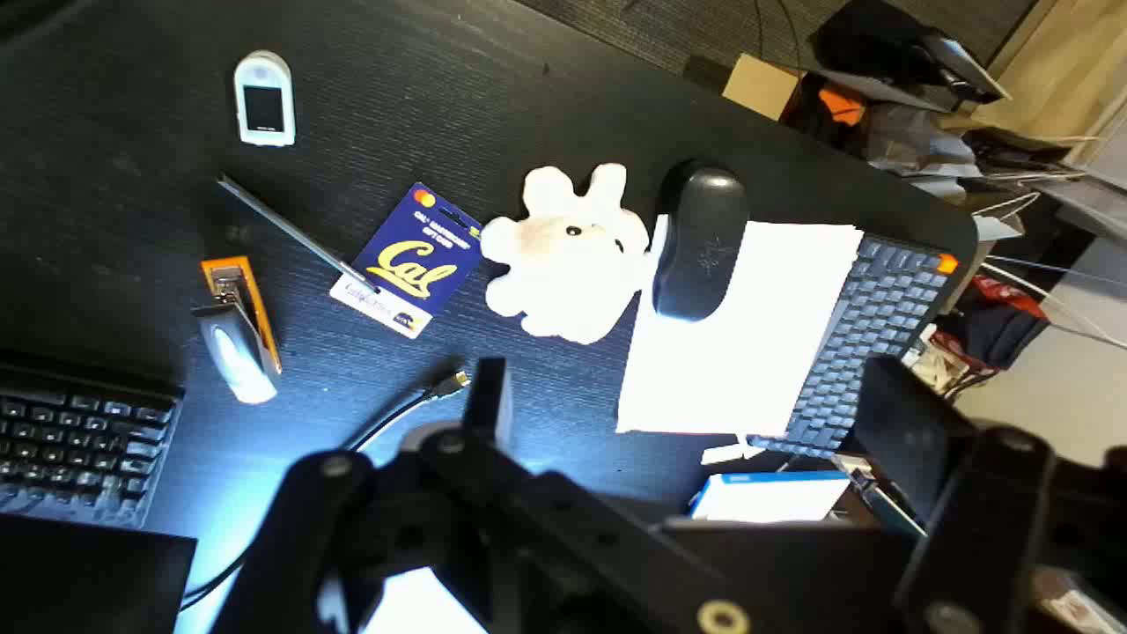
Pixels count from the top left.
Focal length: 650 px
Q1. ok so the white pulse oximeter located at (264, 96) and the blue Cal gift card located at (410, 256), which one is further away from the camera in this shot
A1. The blue Cal gift card.

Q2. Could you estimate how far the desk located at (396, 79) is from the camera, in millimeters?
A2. Around 506 millimeters.

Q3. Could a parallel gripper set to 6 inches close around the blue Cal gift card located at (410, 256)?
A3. Yes.

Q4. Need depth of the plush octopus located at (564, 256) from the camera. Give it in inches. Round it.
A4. Around 21 inches.

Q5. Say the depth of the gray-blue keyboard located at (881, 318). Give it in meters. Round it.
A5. Around 0.75 meters.

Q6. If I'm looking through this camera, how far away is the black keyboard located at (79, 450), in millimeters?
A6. Around 561 millimeters.

